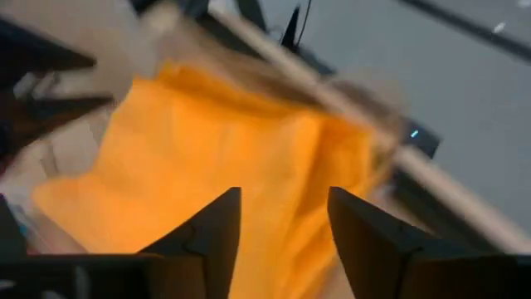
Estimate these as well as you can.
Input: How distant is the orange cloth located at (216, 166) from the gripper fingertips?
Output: 11.1 cm
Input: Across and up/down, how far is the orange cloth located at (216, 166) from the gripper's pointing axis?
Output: left: 4.9 cm / down: 2.9 cm
